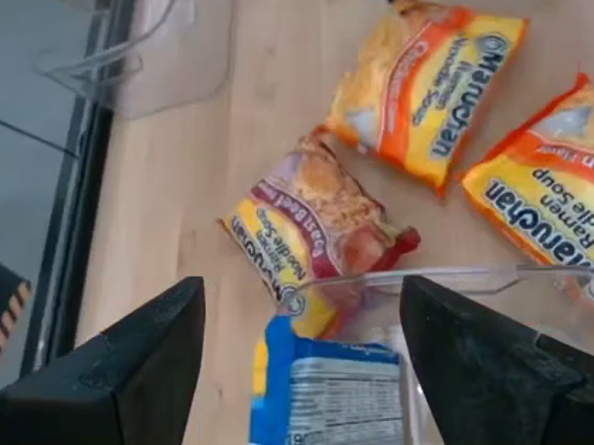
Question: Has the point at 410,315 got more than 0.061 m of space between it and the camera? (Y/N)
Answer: Y.

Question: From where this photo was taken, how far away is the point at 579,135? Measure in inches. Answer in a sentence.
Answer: The point at 579,135 sits 11.2 in from the camera.

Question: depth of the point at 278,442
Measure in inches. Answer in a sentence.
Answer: The point at 278,442 is at a depth of 7.9 in.

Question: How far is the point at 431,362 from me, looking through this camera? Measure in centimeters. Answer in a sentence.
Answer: The point at 431,362 lies at roughly 9.7 cm from the camera.

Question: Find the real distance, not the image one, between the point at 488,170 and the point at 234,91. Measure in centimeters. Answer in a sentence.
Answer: The vector from the point at 488,170 to the point at 234,91 has a length of 25.7 cm.

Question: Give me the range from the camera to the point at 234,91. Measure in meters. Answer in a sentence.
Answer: The estimated depth of the point at 234,91 from the camera is 0.451 m.

